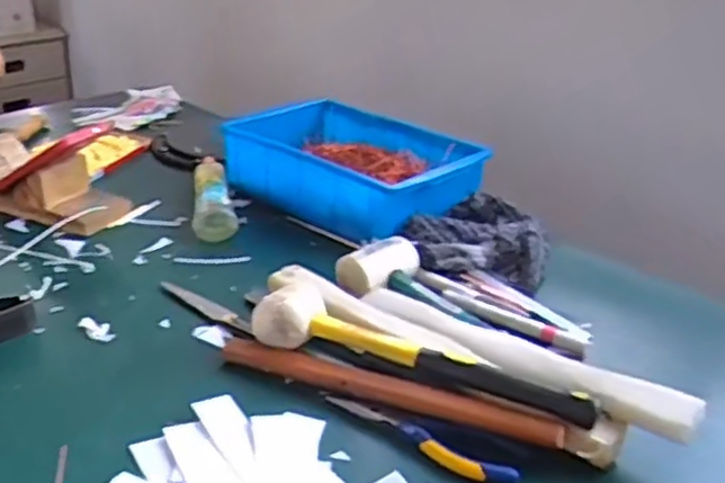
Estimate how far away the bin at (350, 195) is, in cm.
96.8
